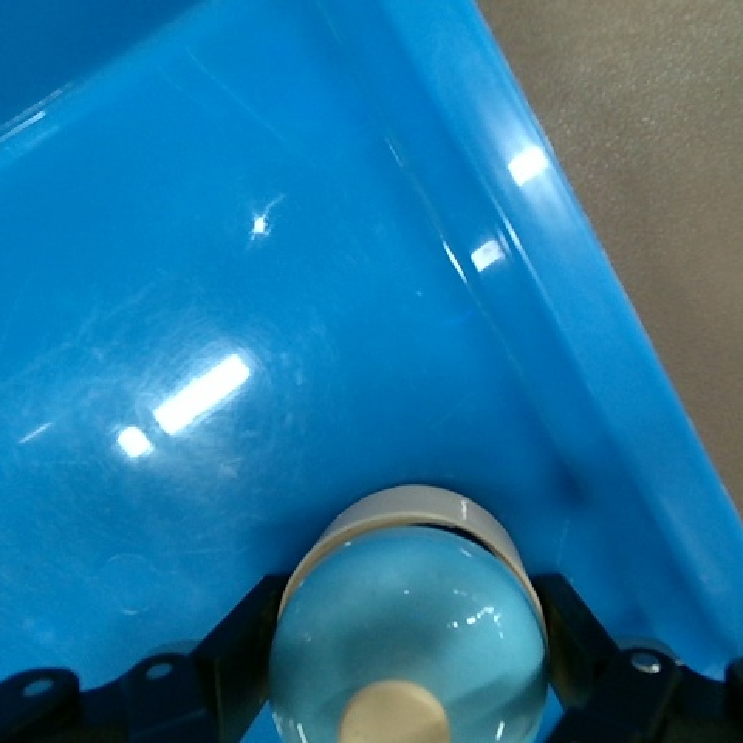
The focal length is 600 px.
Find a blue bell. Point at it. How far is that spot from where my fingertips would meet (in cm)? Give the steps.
Where the fingertips would meet: pixel (414, 592), depth ≈ 16.4 cm
Blue bell: pixel (406, 635), depth ≈ 11.1 cm
Forward = object depth − fingertip depth = 11.1 − 16.4 = -5.3 cm
Right of the fingertips ≈ 0.2 cm
Down from the fingertips ≈ -1.1 cm
Total distance = √(forward² + right² + down²) = √((-5.3)² + 0.2² + (-1.1)²) = 5.4 cm
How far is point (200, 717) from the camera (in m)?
0.089
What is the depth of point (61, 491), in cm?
15.1
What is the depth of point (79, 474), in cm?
15.0
